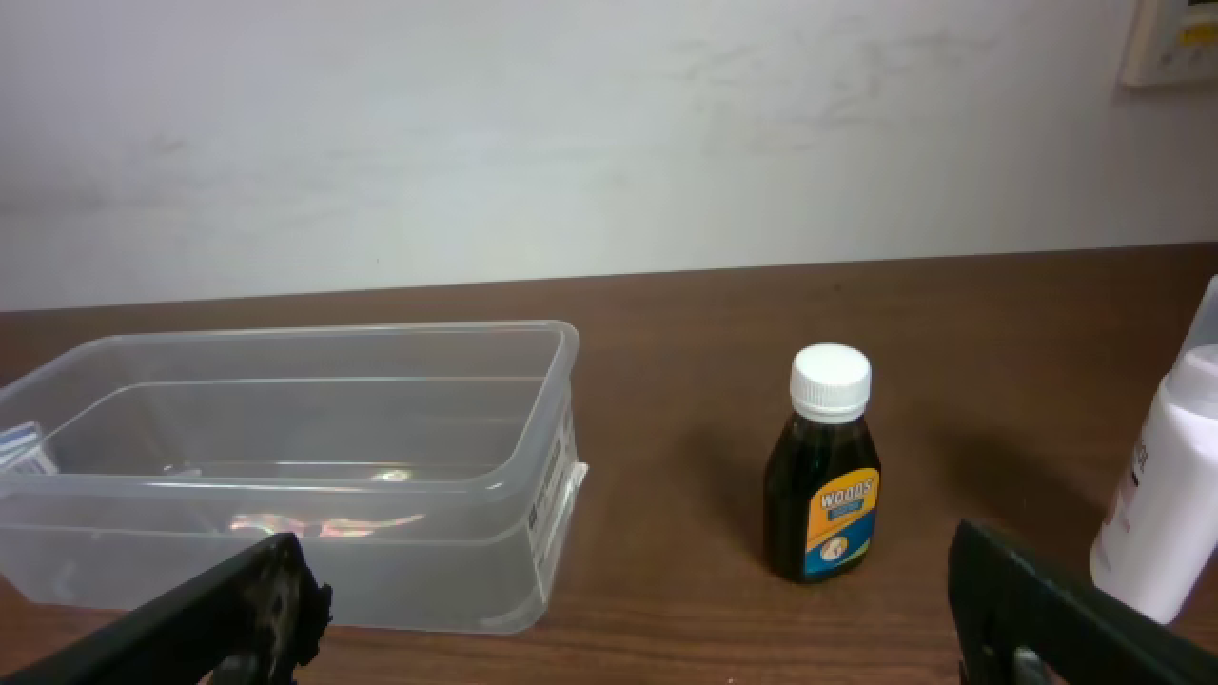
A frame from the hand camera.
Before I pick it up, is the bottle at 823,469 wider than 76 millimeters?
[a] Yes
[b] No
b
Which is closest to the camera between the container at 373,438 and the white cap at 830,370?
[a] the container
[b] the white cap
b
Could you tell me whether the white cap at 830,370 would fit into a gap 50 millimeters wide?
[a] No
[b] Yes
b
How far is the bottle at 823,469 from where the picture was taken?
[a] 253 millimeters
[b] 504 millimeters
a
